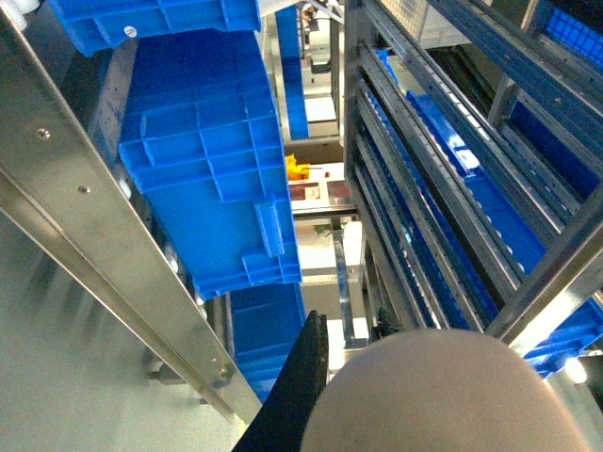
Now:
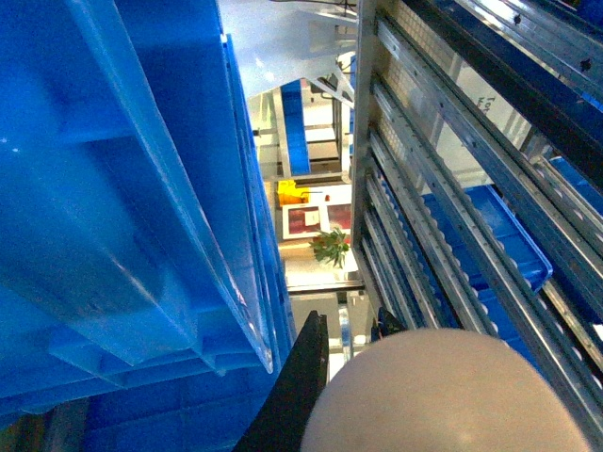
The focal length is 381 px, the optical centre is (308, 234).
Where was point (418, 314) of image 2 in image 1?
[406, 213]
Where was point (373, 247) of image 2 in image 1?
[365, 170]
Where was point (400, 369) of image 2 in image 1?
on the gripper
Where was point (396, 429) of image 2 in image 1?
on the gripper
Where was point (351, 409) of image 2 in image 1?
on the gripper
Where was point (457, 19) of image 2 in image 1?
out of view
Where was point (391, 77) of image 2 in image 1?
out of view
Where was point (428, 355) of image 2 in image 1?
on the gripper
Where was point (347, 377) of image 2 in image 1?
on the gripper
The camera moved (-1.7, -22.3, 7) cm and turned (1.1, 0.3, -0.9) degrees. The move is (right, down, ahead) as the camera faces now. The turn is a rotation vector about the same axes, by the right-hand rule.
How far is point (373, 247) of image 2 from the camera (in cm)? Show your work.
Match in image 1: (365, 170)
Lens distortion: small
Without the rotation = (365, 170) rotated by (-1.1, -0.3, 0.9) degrees = (364, 178)
Shift in y = 178 - 247 = -69 px
Pixels from centre = 178 - 234 = -56 px
Depth = (focal length * move down - pixels from centre * move ahead) / shift = (381 * (-22.3) - (-56) * 7) / (-69) = (-8496.3 - (-392)) / (-69) = -8104.3 / (-69) = 117.5 cm
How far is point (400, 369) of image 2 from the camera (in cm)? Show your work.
Match in image 1: it moves with the camera, so can't triangulate
Estimated depth: about 7.2 cm
